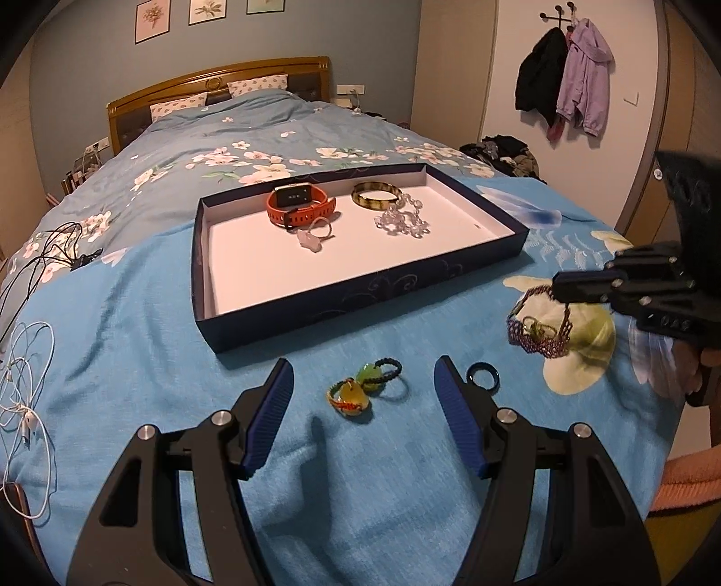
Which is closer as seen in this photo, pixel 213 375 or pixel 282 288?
pixel 213 375

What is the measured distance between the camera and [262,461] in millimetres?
71

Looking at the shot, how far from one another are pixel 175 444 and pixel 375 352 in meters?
0.126

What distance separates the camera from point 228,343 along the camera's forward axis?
0.515 ft

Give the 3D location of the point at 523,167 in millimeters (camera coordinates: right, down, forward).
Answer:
(977, -754, 1331)

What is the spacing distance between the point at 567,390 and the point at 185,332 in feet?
0.885

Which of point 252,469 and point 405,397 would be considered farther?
point 405,397

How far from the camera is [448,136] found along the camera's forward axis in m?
1.965

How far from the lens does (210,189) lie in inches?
17.37

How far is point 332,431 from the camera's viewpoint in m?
0.130

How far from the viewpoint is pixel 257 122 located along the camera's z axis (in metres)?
1.239

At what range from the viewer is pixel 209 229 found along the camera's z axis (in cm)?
25.9

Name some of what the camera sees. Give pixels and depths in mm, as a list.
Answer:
- blue bedspread (135, 325): 163 mm
- tray (360, 293): 182 mm

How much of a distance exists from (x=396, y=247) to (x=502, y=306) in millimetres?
107

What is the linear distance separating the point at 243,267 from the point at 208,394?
115 mm

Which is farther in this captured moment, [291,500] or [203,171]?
[203,171]

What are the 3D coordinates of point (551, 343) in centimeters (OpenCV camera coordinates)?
(14.7, 3.9, 17.5)

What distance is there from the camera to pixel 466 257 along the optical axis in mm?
212
